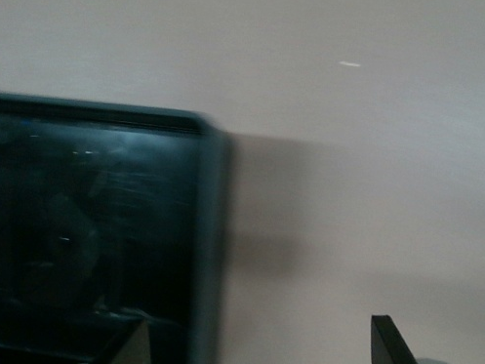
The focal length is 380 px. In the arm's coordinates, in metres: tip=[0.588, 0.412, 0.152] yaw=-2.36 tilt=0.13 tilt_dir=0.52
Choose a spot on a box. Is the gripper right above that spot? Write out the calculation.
Box: pixel (100, 198)
Spot straight below the gripper: (293, 240)
Offset right in the picture ≈ -0.168 m
Offset up in the picture ≈ 0.037 m
Picture right, in the arm's axes = (cos(yaw), sin(yaw)) = (cos(-2.36), sin(-2.36)) = (-0.710, -0.704)
Picture up, in the arm's axes = (-sin(yaw), cos(yaw)) = (0.704, -0.710)
Move = offset right · picture right + offset up · picture up = -0.168 · (-0.710, -0.704) + 0.037 · (0.704, -0.710) = (0.145, 0.092) m
New position = tip + move = (0.588, 0.412) + (0.145, 0.092) = (0.733, 0.504) m
Length of the move = √(0.145² + 0.092²) = 0.172 m
Lined up (within 0.02 m)? 0.172 ≥ 0.02, so no
